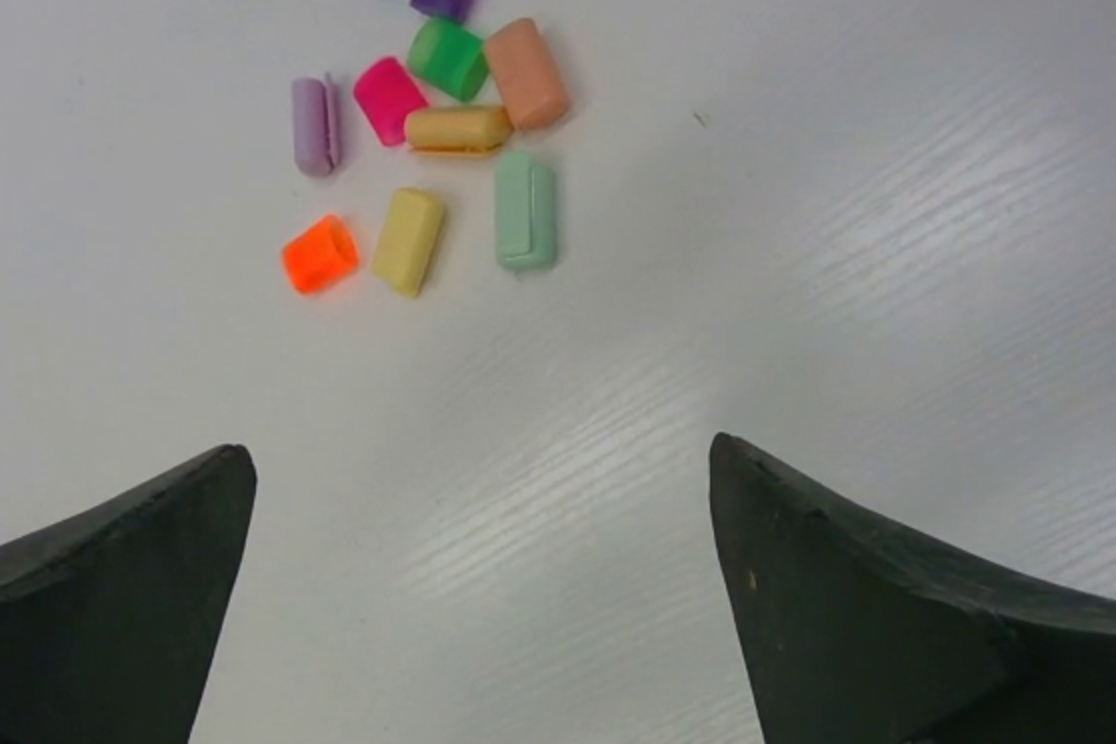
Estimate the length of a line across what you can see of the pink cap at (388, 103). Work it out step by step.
True span ~ 2.4 cm
Edge pixels: (369, 117), (415, 85)
Apparent span = sqrt((415 - 369)**2 + (117 - 85)**2) = 56 px
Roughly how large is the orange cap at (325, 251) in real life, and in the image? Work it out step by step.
True span ~ 3.5 cm
Edge pixels: (288, 277), (351, 235)
Apparent span = sqrt((351 - 288)**2 + (277 - 235)**2) = 76 px
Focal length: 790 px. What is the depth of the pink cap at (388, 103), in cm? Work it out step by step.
Depth = focal length * true span / apparent span = 790 * 2.4 / 56 = 33.9 cm
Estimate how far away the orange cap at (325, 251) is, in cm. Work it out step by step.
Depth = focal length * true span / apparent span = 790 * 3.5 / 76 = 36.4 cm
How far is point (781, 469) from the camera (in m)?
0.12
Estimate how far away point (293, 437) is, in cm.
36.9
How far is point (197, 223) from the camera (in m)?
0.40
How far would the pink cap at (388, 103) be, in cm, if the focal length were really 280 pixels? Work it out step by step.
Depth = focal length * true span / apparent span = 280 * 2.4 / 56 = 12.0 cm
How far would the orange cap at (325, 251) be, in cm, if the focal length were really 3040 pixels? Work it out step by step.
Depth = focal length * true span / apparent span = 3040 * 3.5 / 76 = 140.0 cm
